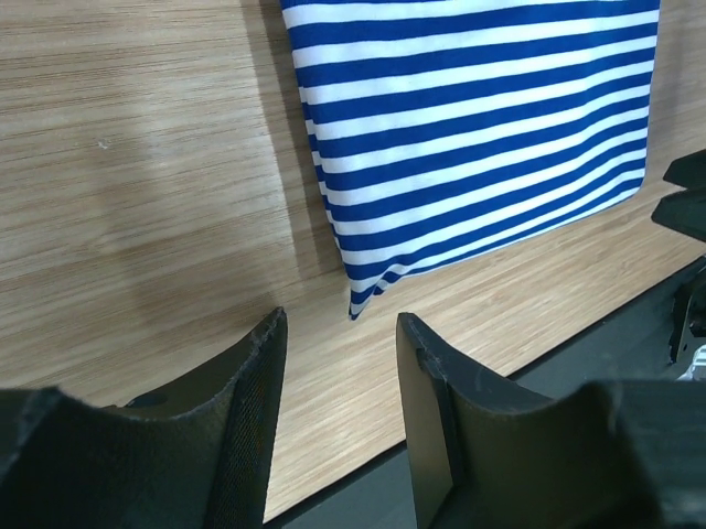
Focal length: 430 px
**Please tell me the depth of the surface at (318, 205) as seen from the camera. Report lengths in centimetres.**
The camera is 14.7cm from the surface at (318, 205).

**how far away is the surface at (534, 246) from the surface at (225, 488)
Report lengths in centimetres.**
About 19.0cm.

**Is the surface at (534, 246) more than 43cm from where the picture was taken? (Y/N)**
N

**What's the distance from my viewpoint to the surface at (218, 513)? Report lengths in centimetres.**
I'd estimate 7.2cm.

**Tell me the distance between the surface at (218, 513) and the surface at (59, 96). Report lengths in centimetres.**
Best guess: 9.9cm.

